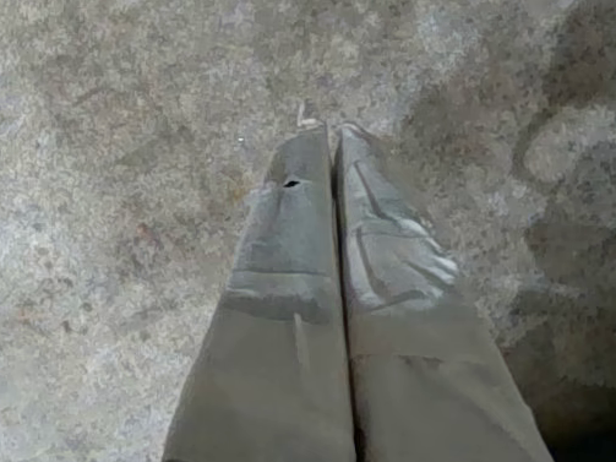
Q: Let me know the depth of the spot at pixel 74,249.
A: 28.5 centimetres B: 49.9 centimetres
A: B
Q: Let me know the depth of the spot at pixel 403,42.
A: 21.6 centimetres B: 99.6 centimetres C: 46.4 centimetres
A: C
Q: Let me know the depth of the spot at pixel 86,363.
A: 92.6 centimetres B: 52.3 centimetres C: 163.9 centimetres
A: B
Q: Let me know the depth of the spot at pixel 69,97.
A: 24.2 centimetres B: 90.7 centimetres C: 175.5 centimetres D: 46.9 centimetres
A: D
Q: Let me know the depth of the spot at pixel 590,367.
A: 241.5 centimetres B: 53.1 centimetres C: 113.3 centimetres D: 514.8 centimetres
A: B
